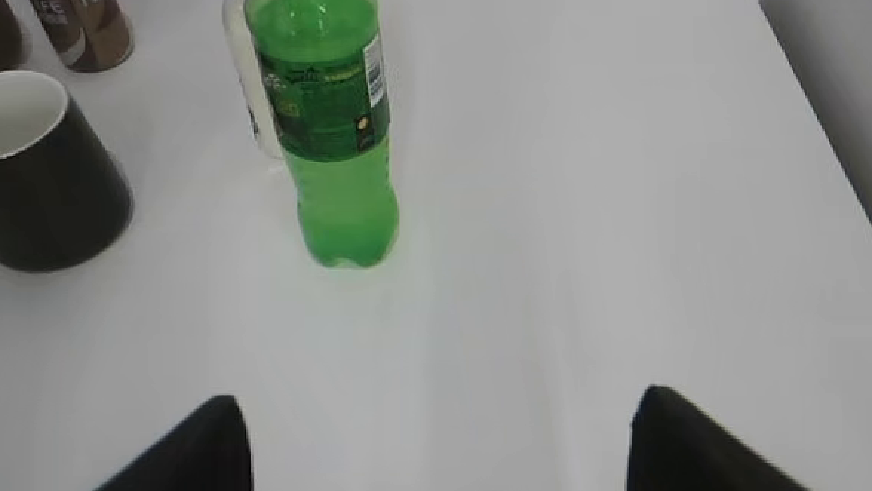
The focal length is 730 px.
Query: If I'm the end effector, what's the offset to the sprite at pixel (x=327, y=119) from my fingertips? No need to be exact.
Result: Left 2 inches, up 0 inches, forward 9 inches
